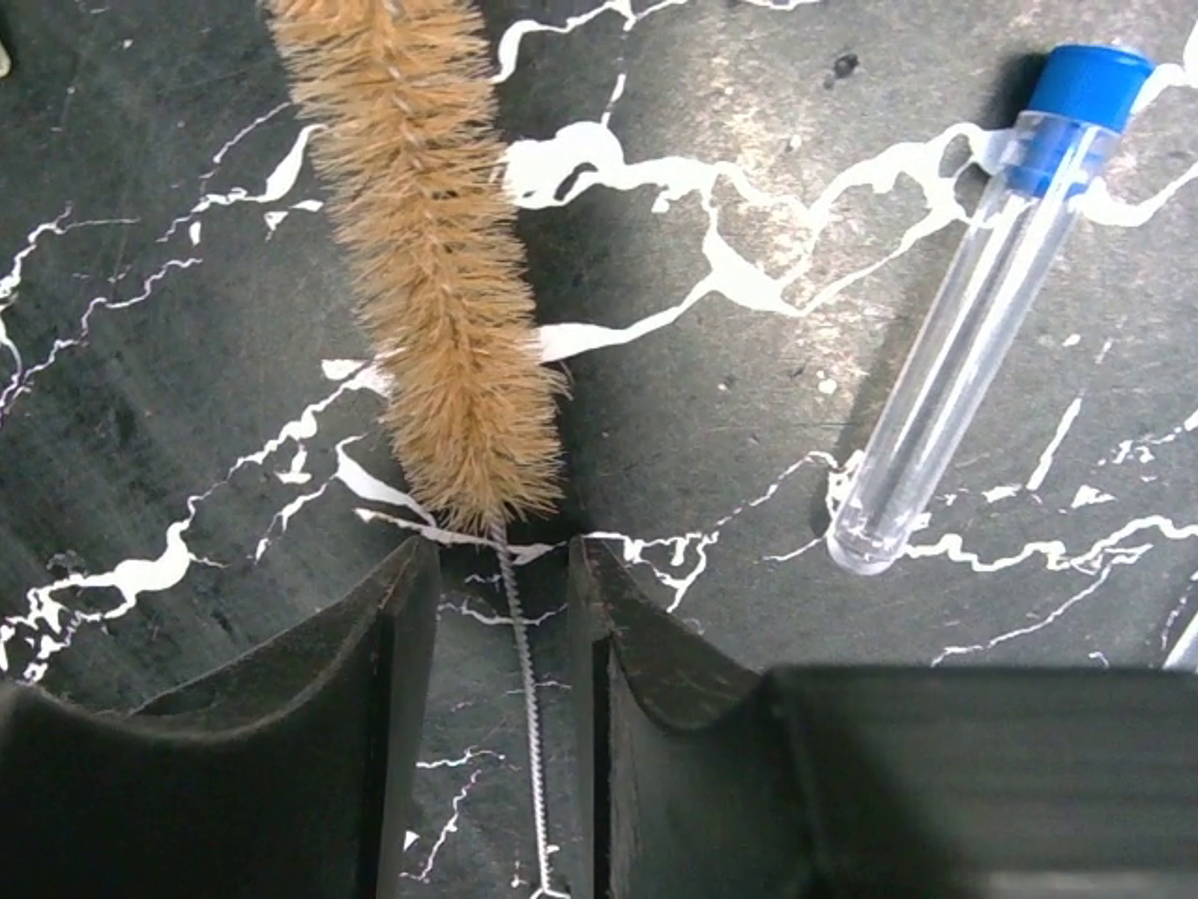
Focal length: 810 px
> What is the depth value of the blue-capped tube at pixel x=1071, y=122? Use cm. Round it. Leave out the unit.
11
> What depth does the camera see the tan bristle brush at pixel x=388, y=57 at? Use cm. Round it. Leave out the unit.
12
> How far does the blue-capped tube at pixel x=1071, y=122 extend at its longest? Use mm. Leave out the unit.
89
